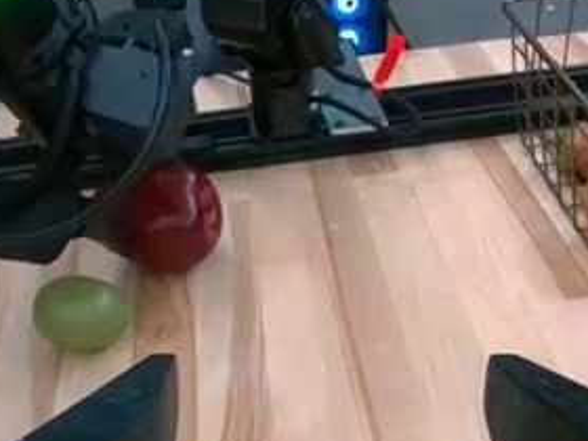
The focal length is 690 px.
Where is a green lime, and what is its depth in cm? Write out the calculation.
Pixel: (80, 311)
Edges: (34, 313), (131, 313)
Apparent span = 131 - 34 = 97 px
Physical span: about 5.8 cm
Depth = focal length * physical span / apparent span = 690 * 5.8 / 97 = 41.3 cm
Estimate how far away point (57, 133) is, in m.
0.37
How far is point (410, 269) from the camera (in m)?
0.48
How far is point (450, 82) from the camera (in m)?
0.63
